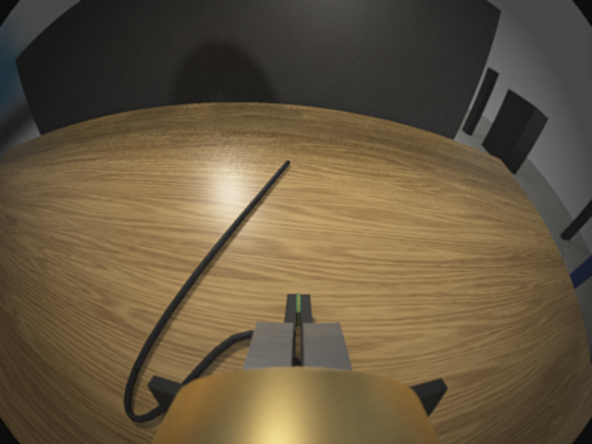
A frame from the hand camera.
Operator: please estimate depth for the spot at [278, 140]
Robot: 24.0 cm
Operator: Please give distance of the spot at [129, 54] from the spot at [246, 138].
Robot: 55.1 cm
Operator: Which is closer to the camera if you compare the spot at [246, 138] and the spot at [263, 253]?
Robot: The spot at [263, 253]
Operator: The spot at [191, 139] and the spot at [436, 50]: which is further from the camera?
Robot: The spot at [436, 50]
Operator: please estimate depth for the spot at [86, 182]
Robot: 17.8 cm
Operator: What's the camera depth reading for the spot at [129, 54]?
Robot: 35.1 cm
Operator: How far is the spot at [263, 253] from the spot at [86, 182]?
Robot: 24.4 cm
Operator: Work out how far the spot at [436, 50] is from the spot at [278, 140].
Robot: 48.0 cm
